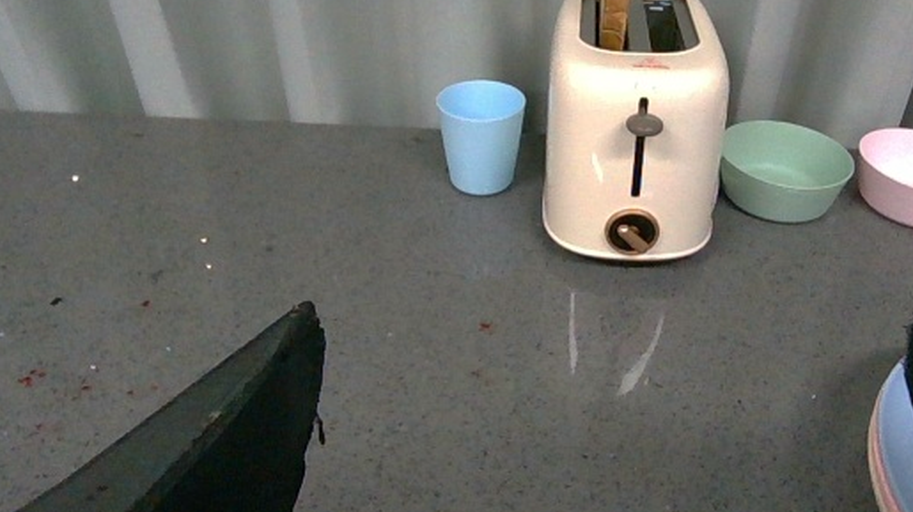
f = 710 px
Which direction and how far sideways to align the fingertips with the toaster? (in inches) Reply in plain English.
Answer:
From here, 2.1 inches right.
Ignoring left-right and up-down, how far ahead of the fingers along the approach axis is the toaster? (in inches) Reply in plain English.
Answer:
The toaster: 14.2 inches.
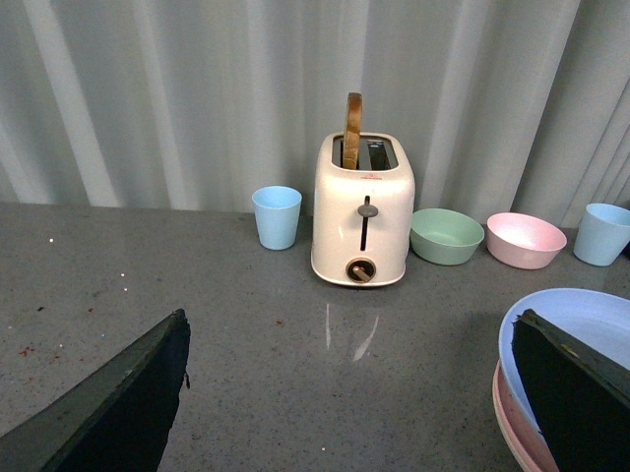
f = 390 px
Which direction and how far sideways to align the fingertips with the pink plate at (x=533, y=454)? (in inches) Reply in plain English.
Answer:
From here, 6.2 inches right.
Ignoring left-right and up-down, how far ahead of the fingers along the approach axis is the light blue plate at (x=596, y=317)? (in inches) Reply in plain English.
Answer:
The light blue plate at (x=596, y=317): 8.9 inches.
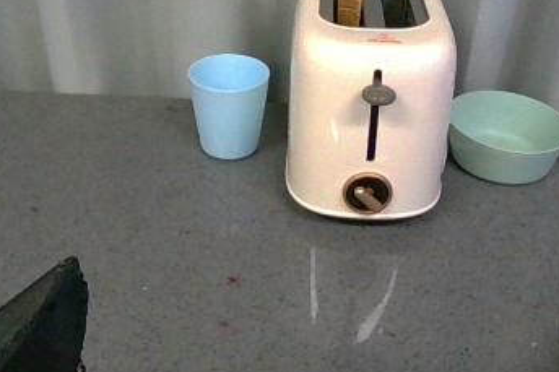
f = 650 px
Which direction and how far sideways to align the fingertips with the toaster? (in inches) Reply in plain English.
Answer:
From here, 1.9 inches right.
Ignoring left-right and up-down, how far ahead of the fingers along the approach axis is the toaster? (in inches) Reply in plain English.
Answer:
The toaster: 14.2 inches.
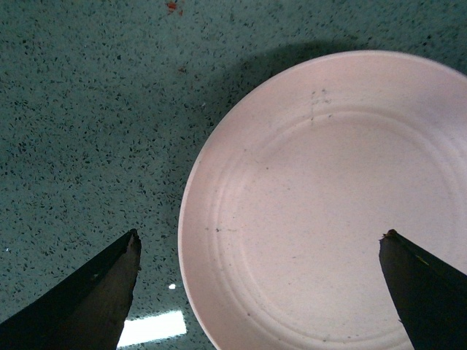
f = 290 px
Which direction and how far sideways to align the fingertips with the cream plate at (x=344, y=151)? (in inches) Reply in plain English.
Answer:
From here, 2.6 inches right.
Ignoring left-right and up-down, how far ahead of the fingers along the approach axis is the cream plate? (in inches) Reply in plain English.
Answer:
The cream plate: 4.0 inches.
